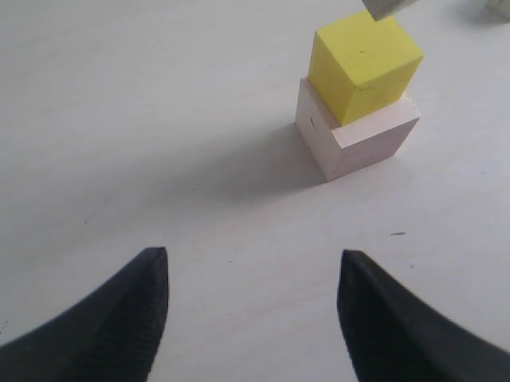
> Tell me the sideways offset of the yellow cube near (365, 60) relative to the end effector. In inches, please. Roughly is fine. Leave out the unit. Positive means right.
3
> how far forward along the tool axis is the yellow cube near (365, 60) relative to the finger tips
In inches, please. Roughly is fine. Leave out the unit.
8
> how far forward along the tool axis is the small wooden cube near (343, 150) relative to the finger tips
In inches, please. Roughly is fine. Leave out the unit.
9
> The gripper needs to line up with the small wooden cube near (343, 150); what side-to-side move does that take? In inches, please. Roughly is fine. Leave out the unit. Use signs: + is right.
3
